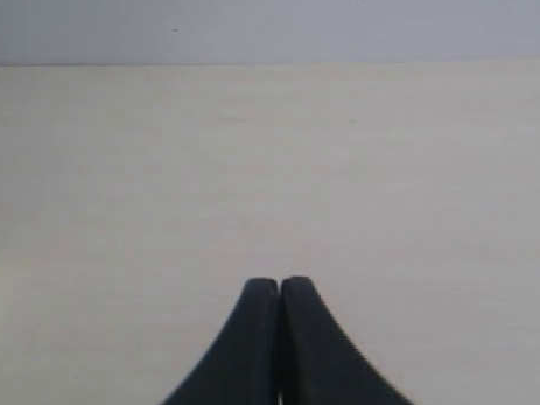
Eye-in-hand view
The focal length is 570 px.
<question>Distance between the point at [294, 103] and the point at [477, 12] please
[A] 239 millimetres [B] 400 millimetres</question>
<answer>A</answer>
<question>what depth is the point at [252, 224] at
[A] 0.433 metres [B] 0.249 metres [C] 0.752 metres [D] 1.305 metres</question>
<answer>A</answer>
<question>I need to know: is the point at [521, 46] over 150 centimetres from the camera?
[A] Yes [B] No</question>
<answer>B</answer>
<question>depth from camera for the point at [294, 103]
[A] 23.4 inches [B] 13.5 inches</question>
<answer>A</answer>
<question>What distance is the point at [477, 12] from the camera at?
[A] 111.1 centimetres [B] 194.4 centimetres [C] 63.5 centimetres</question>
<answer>C</answer>
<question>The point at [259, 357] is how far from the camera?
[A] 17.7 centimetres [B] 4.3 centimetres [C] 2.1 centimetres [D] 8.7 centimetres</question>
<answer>D</answer>
